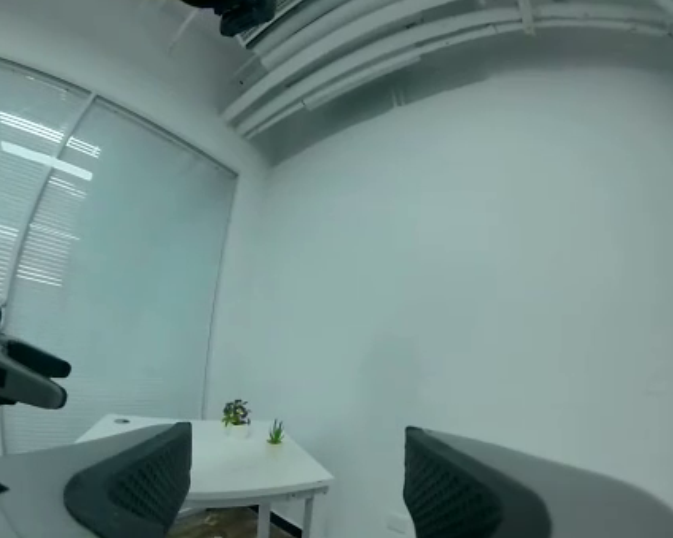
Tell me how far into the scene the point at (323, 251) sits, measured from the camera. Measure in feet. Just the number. 4.7
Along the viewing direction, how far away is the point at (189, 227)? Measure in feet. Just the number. 4.4
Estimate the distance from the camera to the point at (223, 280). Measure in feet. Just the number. 4.8
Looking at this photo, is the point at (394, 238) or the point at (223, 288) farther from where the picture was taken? point at (223, 288)
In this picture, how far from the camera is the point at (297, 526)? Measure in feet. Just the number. 2.9
